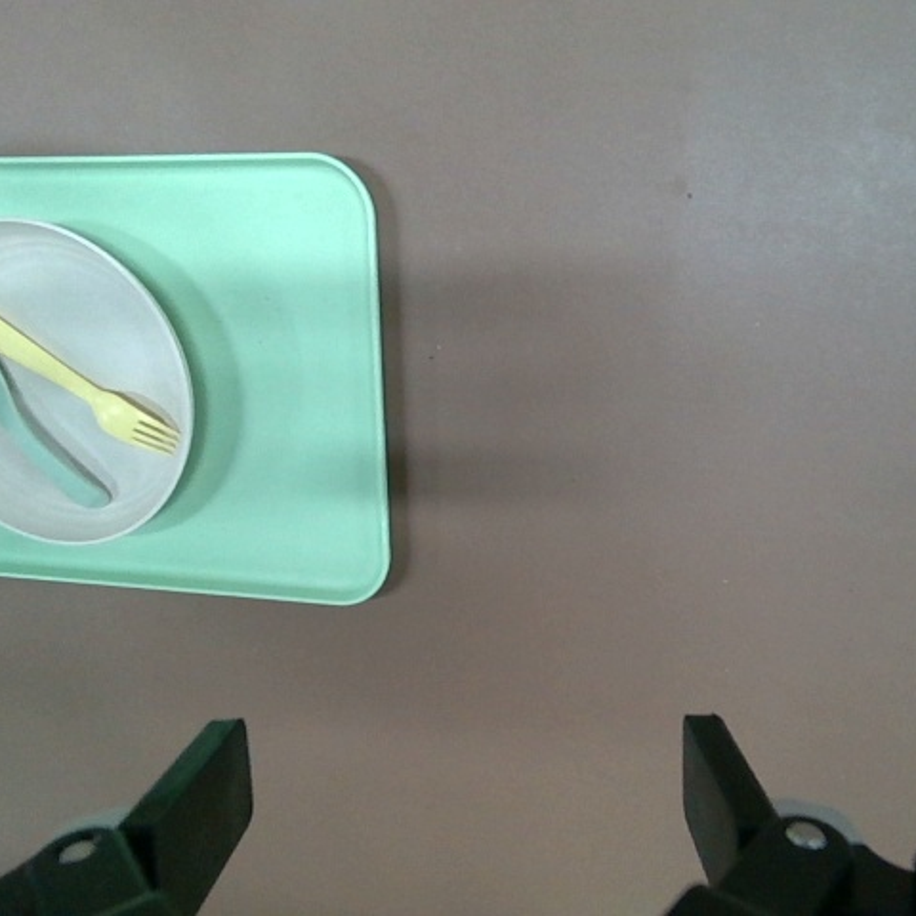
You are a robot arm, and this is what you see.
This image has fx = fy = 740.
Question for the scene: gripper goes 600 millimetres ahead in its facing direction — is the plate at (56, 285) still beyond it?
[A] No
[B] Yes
[A] No
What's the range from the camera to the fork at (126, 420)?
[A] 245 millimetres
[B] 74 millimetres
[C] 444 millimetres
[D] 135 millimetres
[C] 444 millimetres
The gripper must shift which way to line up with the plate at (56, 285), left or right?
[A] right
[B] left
[B] left
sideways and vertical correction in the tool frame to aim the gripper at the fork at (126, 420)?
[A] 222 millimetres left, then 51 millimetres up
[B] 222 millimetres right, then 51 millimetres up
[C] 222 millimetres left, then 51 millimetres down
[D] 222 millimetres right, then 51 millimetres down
[A] 222 millimetres left, then 51 millimetres up
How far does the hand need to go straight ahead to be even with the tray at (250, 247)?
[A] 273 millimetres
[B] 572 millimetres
[A] 273 millimetres
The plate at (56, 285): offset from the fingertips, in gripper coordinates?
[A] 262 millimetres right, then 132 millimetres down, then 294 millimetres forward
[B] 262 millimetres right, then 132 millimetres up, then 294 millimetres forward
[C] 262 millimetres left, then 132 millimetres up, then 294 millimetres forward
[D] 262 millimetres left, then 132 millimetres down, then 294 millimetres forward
[C] 262 millimetres left, then 132 millimetres up, then 294 millimetres forward
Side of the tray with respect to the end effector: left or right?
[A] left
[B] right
[A] left
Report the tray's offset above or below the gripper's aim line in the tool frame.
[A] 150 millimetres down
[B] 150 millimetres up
[B] 150 millimetres up
